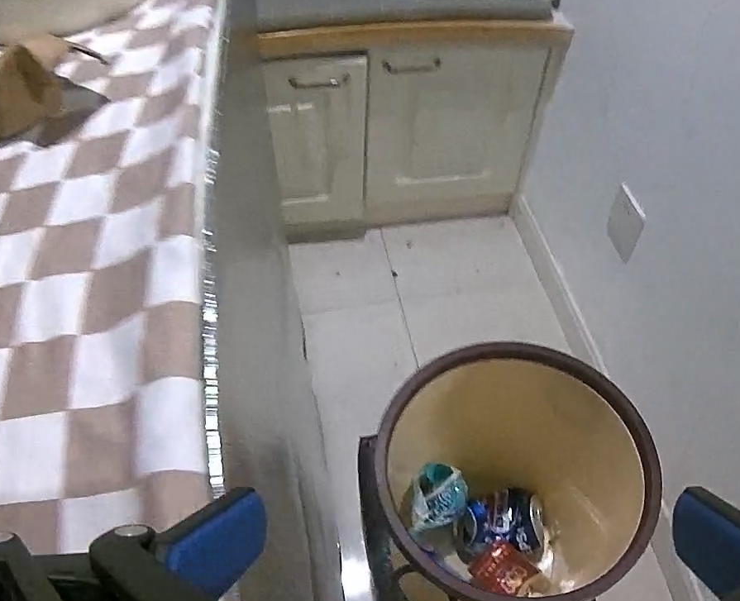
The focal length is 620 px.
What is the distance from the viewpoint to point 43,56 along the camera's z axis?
0.336m

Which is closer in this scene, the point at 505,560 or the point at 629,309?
the point at 505,560

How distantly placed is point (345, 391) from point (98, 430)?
35.41 inches

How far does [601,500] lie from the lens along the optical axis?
0.568 m

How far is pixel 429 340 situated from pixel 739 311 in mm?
628

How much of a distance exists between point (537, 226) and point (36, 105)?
43.15 inches

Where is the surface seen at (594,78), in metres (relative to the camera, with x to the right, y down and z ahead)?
(0.375, -0.395, 0.973)

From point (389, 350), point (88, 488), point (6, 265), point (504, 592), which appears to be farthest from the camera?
point (389, 350)

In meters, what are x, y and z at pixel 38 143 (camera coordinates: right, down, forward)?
(-0.228, -0.108, 0.366)

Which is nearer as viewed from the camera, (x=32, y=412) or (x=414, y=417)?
(x=32, y=412)

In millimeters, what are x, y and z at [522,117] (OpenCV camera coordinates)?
(302, -378, 1197)

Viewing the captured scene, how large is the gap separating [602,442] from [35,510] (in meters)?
0.501

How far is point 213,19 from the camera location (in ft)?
1.518

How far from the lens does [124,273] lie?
28.6cm

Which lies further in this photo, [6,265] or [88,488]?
[6,265]

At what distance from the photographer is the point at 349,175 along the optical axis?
1.237m

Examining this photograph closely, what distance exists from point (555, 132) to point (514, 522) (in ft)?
2.598

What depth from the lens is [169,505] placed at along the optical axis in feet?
0.676

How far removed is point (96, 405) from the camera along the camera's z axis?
242 mm

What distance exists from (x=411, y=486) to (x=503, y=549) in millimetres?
126

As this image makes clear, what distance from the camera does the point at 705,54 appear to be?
0.672 meters

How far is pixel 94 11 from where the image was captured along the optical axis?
18.50 inches

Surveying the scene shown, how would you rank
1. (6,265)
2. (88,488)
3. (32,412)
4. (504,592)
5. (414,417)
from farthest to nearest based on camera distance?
(504,592), (414,417), (6,265), (32,412), (88,488)
